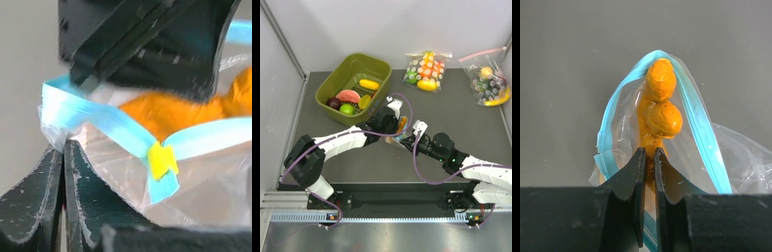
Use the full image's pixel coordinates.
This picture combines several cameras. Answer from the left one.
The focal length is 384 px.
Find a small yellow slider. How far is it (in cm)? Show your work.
Pixel: (162, 162)
Edges: (156, 142), (165, 174)
Span in pixels = √((165 - 156)² + (174 - 142)²) = 33 px
Real span ≈ 1.5 cm
Depth = focal length · real span / span in pixels = 384 · 1.5 / 33 = 17.5 cm
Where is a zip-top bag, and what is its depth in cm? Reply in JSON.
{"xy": [204, 187], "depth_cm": 28.3}
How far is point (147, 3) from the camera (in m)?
0.126
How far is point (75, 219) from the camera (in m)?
0.081
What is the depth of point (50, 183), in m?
0.103
